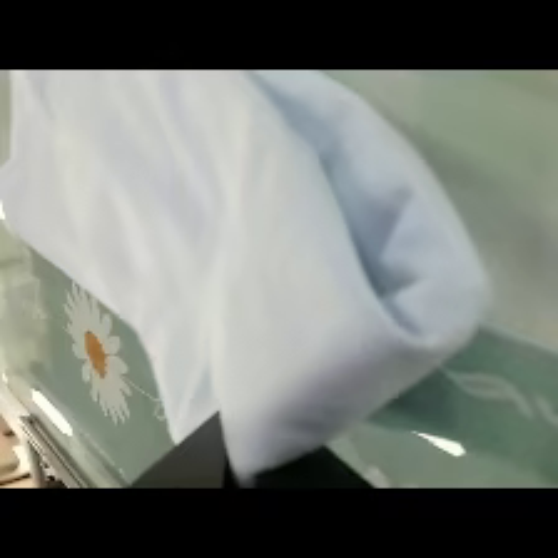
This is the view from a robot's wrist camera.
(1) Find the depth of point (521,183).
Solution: I'd say 14.7 cm.
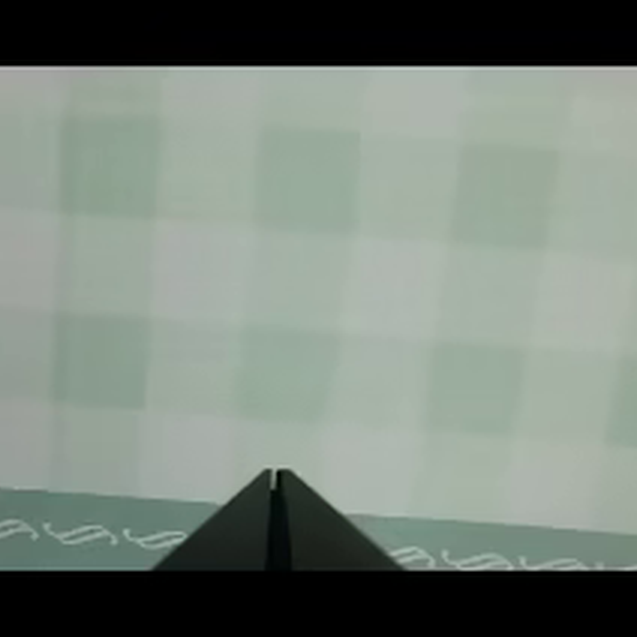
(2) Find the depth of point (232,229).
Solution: I'd say 29.3 cm.
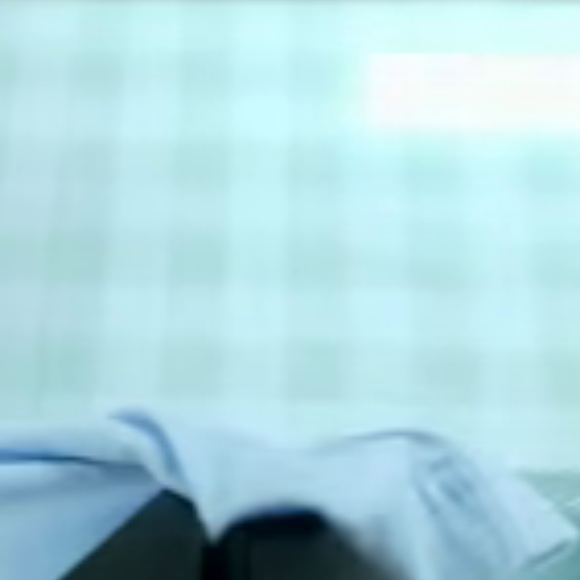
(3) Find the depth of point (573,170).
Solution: I'd say 66.7 cm.
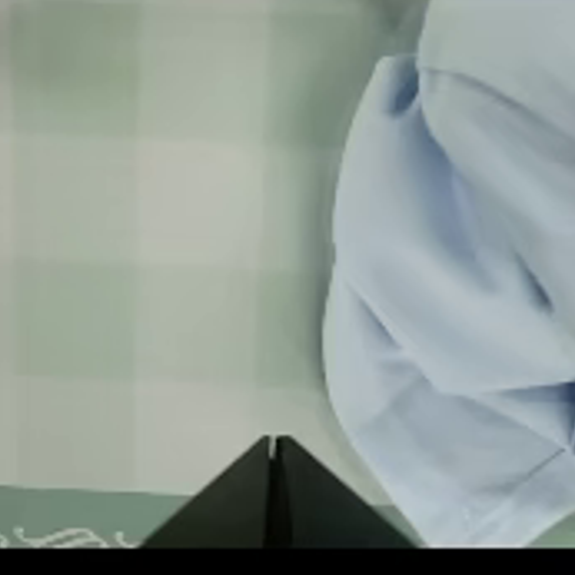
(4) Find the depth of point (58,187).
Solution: I'd say 24.9 cm.
